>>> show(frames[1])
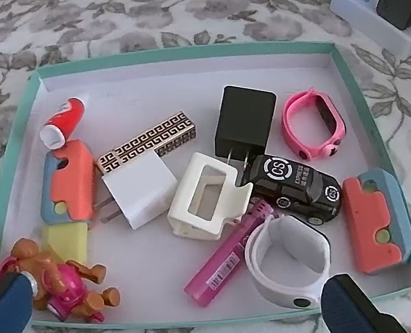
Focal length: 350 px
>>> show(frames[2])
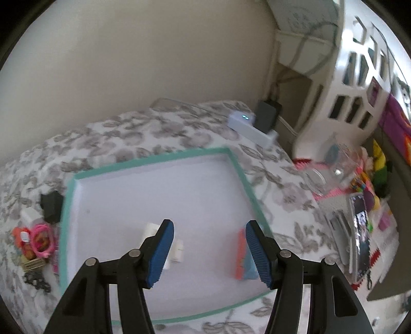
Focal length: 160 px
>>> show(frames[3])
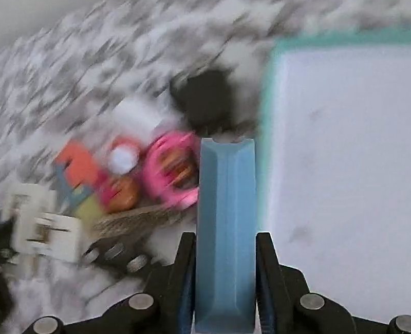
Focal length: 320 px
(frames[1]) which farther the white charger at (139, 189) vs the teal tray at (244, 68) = teal tray
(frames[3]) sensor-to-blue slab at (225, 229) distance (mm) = 95
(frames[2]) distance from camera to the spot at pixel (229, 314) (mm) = 143
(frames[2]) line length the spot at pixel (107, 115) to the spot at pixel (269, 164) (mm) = 486
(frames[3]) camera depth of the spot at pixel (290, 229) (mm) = 209
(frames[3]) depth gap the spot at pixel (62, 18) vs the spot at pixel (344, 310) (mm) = 515
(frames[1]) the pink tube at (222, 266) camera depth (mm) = 215
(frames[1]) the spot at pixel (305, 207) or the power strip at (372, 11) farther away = power strip at (372, 11)
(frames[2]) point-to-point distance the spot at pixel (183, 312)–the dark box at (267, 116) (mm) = 359
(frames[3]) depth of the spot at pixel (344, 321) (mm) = 66
